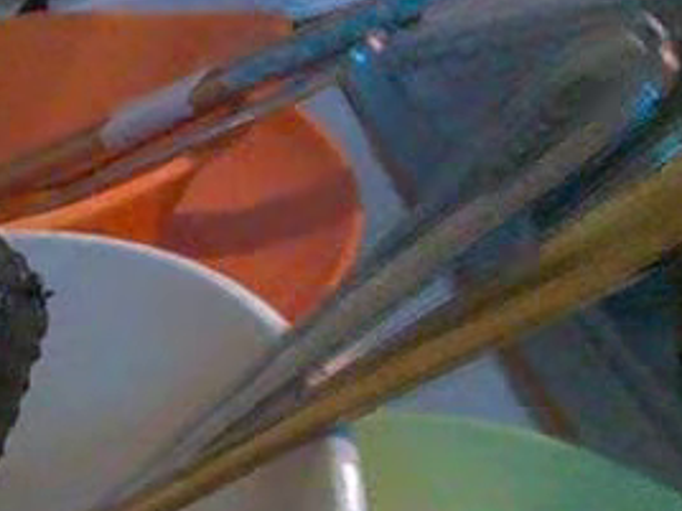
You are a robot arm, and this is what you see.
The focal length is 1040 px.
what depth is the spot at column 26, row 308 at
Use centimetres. About 9.5 cm from the camera.
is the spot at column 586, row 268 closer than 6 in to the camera Yes.
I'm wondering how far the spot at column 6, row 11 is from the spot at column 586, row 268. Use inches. About 16.3 in apart.
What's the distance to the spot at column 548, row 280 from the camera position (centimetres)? Its depth is about 10.4 cm.
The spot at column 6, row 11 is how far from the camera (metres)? It's 0.458 m away.
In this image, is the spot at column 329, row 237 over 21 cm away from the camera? Yes.
